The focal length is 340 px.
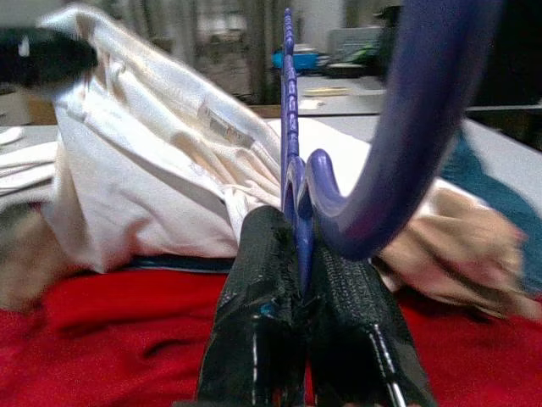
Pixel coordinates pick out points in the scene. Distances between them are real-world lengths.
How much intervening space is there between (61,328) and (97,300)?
25 millimetres

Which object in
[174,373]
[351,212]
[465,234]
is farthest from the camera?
[465,234]

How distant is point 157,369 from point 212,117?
0.169 m

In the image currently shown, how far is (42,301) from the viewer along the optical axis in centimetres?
23.3

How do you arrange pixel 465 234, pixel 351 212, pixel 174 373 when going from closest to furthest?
pixel 351 212 → pixel 174 373 → pixel 465 234

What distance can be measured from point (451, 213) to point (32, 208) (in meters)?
0.301

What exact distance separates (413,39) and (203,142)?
0.697 feet

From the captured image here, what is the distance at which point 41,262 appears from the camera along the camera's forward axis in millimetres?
235

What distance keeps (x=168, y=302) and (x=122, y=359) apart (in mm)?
41

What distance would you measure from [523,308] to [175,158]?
233mm

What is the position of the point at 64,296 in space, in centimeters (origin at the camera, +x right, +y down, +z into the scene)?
(-13.8, 6.4, 22.9)

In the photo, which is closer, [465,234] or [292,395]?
[292,395]

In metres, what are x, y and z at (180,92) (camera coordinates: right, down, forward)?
(-0.064, -0.078, 0.245)

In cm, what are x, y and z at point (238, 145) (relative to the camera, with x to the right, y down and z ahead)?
(-2.5, -4.3, 26.3)

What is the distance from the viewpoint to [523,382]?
0.605 ft

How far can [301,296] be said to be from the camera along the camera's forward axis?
67mm

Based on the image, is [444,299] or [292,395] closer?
[292,395]

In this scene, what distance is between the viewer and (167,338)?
8.30 inches

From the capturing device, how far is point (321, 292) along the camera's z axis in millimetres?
62

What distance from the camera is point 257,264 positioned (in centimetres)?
6.6

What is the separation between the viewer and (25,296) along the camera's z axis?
0.763 feet

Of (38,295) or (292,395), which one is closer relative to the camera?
(292,395)

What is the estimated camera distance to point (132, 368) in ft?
0.655
